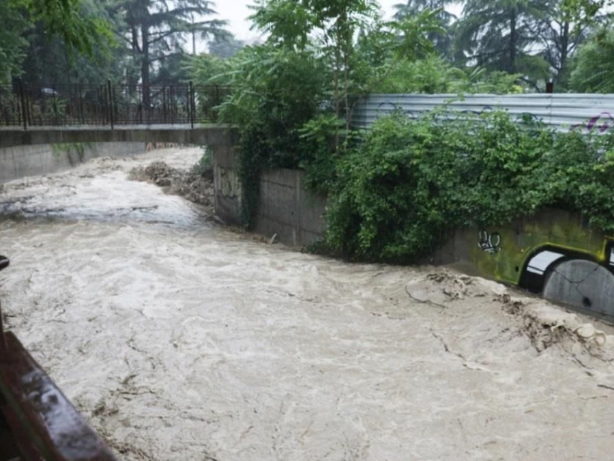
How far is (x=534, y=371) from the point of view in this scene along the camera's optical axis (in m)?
6.61

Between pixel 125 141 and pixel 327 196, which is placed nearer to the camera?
pixel 327 196

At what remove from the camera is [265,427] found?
5619 mm

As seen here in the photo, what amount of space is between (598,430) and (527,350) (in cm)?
186

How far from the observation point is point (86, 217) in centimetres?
1743

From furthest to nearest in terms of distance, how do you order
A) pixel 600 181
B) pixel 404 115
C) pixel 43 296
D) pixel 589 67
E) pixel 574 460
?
pixel 589 67
pixel 404 115
pixel 43 296
pixel 600 181
pixel 574 460

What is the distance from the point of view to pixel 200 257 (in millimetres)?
12662

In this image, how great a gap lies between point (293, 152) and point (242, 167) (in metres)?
2.26

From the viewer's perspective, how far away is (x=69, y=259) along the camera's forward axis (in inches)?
478

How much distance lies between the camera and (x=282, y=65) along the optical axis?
43.4ft

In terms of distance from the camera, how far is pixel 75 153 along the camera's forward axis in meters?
30.4

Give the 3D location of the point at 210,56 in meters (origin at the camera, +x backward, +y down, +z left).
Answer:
(-23.57, -7.64, 4.22)

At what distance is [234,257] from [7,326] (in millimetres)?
5240

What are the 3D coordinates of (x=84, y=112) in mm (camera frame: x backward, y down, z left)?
(-17178, -3742, 7047)

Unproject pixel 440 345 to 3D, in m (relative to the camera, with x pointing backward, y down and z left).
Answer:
(-7.66, 1.66, -1.94)

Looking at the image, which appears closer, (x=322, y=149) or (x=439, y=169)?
(x=439, y=169)

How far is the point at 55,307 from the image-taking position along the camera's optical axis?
9196mm

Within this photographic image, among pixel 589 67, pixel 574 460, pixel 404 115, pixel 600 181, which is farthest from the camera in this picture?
pixel 589 67

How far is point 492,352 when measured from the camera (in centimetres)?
729

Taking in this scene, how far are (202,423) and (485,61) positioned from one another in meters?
28.1

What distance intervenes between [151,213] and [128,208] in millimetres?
1104

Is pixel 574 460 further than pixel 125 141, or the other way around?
pixel 125 141

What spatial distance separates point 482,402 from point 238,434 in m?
2.75
